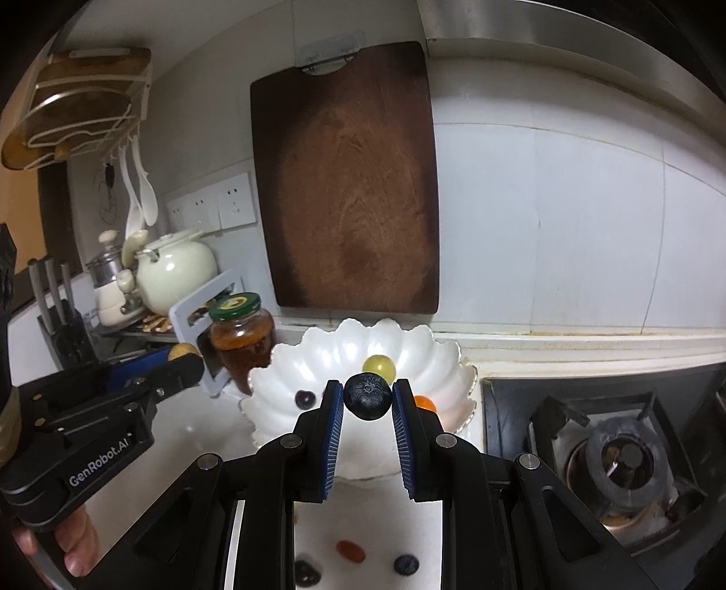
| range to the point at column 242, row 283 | 505 mm |
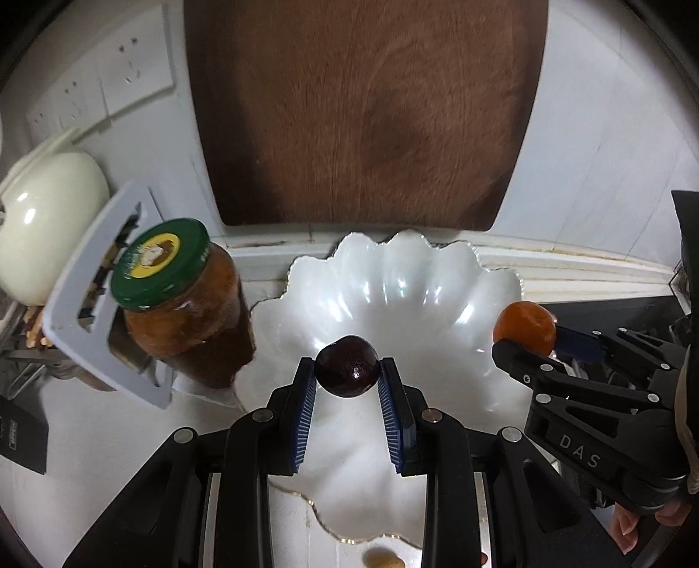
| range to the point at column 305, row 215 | 231 mm |
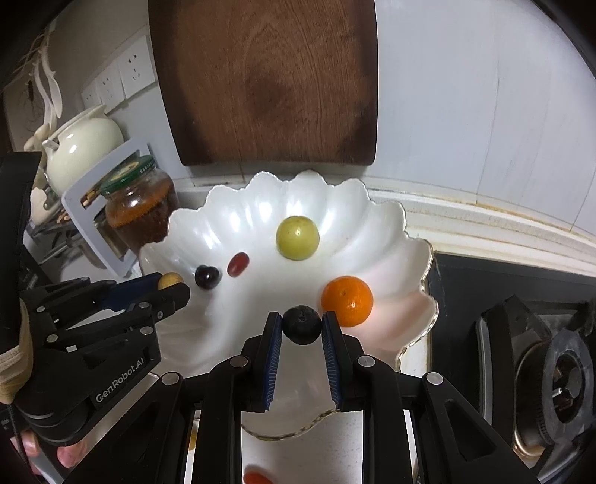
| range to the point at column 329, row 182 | 289 mm |
